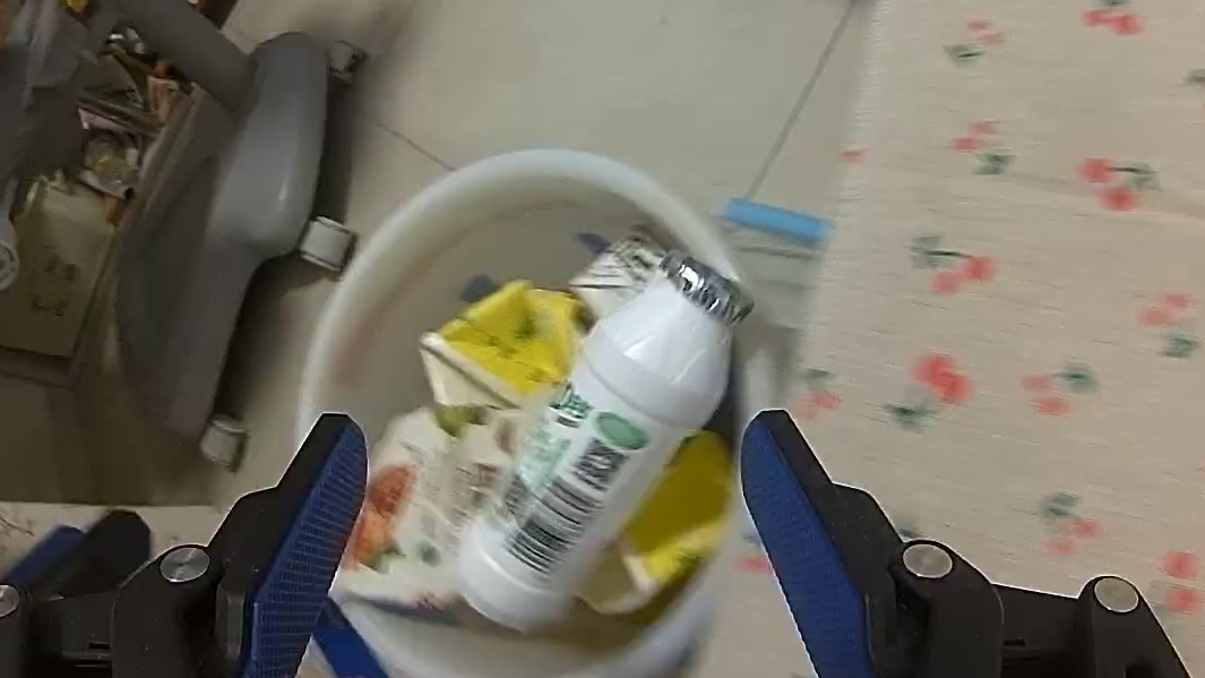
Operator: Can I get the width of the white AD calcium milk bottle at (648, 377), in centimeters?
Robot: 3.2 centimeters
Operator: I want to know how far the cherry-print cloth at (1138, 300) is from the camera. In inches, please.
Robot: 4.3 inches
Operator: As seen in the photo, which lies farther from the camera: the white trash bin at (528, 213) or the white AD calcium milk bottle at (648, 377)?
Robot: the white trash bin
